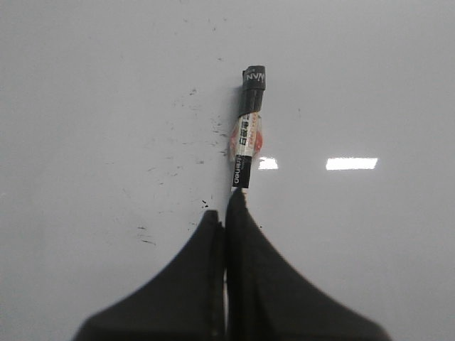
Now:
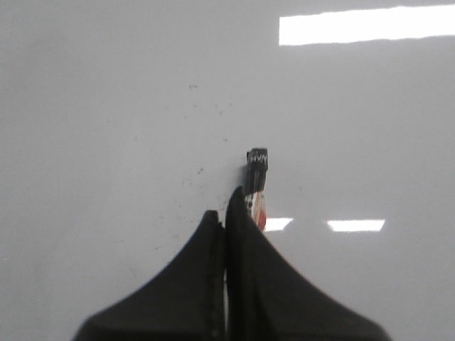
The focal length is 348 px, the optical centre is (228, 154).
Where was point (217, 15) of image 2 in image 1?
out of view
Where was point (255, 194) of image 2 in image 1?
[251, 114]
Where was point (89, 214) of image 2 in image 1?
[77, 136]
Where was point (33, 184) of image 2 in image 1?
[16, 105]
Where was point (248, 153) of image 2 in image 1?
[244, 71]
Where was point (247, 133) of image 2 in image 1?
[243, 51]
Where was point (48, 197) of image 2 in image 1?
[33, 119]
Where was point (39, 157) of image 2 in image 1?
[19, 76]
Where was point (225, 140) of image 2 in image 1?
[219, 58]
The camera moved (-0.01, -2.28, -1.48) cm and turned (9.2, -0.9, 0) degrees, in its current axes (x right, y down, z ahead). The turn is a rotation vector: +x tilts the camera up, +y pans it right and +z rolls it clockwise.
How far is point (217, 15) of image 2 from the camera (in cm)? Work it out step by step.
Match in image 1: out of view, so can't triangulate
Depth ≈ 39.9 cm
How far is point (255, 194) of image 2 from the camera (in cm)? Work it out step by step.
Match in image 1: (251, 114)
Lens distortion: small
With the camera's turn undone = (251, 114) rotated by (-9.2, 0.9, 0) degrees = (256, 170)
Shift in y = 170 − 194 = -24 px
Pixels from centre = 170 − 154 = 16 px
Depth = (focal length × move down − pixels from centre × move ahead) ÷ shift = (348 × (-2.28) − 16 × (-1.48)) ÷ (-24) = (-793.44 − (-23.68)) ÷ (-24) = -769.76 ÷ (-24) = 32.1 cm
